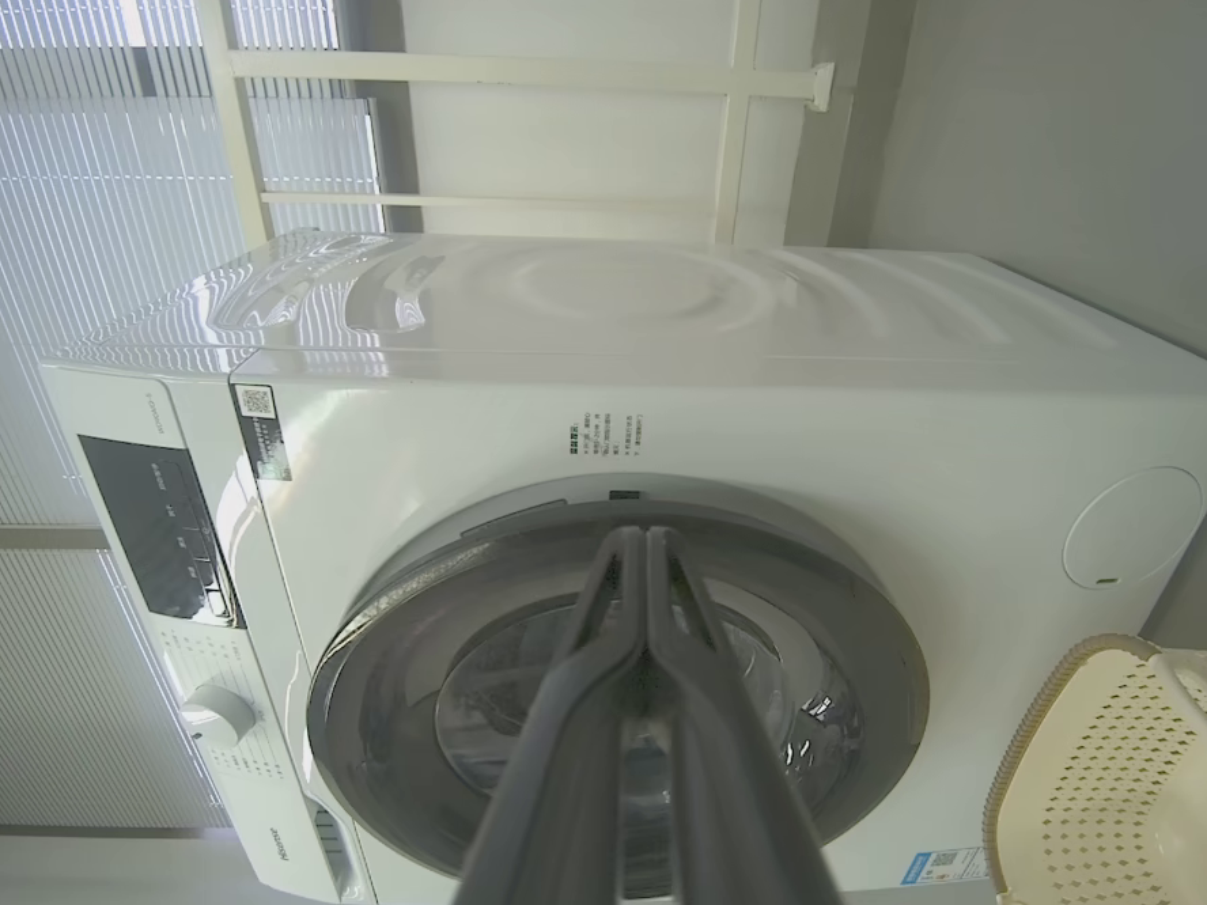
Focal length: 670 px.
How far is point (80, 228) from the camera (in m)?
1.307
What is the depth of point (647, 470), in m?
0.444
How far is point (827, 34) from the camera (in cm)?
113.5
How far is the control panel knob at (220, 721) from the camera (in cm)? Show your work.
Actual size ≈ 5.2 cm
Endpoints: (192, 693), (238, 739)
Size in the image = √((238 − 192)² + (739 − 693)²) = 65 px
Depth = focal length × actual size ÷ size in the image = 670 × 5.2 ÷ 65 = 53.6 cm
